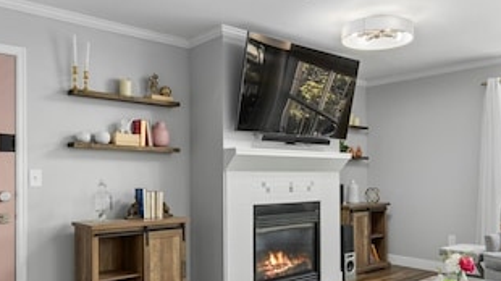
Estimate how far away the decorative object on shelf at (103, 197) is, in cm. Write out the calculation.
Edges: (103, 180), (103, 219)
Physical size ≈ 31.2 cm
Size in the image = 219 - 180 = 39 px
Focal length ≈ 460 px
Distance from the camera = focal length * physical size / size in the image = 460 * 31.2 / 39 = 368.0 cm
